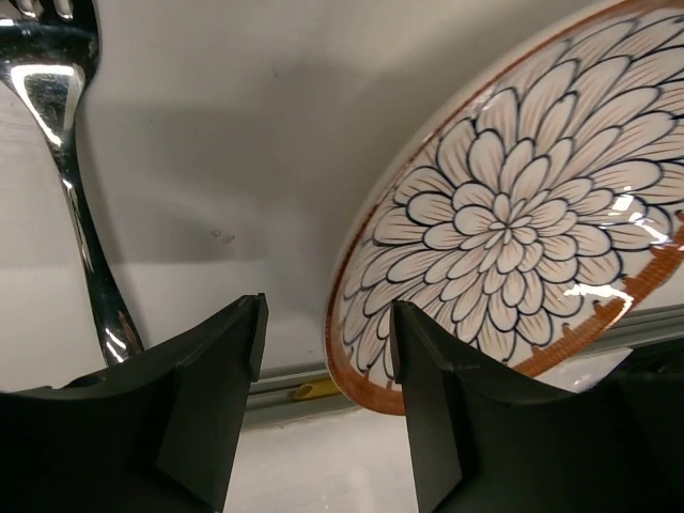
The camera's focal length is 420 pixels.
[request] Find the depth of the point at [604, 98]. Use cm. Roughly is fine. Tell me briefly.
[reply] The distance between the lens and the point at [604, 98] is 16 cm.
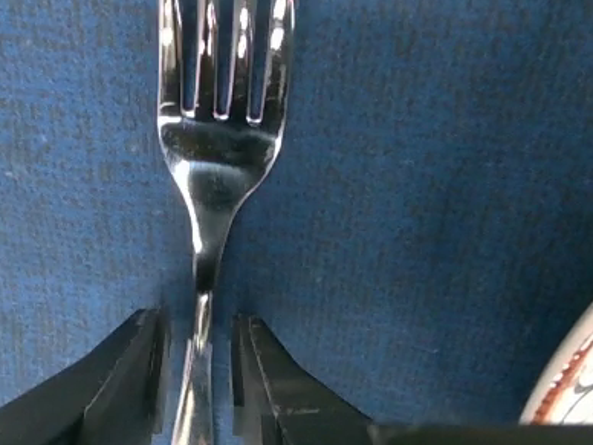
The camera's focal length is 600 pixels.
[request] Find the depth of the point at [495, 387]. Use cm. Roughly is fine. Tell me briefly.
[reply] The distance between the lens and the point at [495, 387] is 16 cm.
